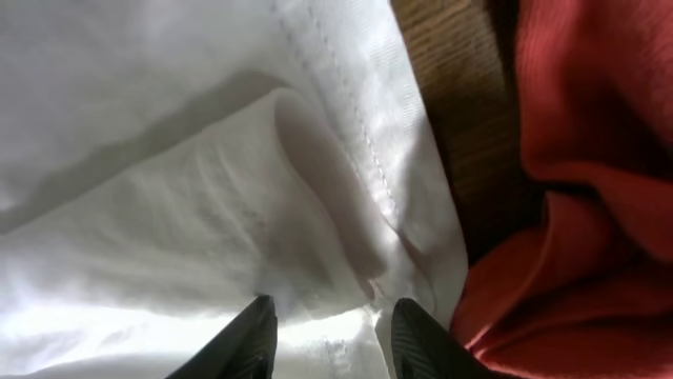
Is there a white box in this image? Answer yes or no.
No.
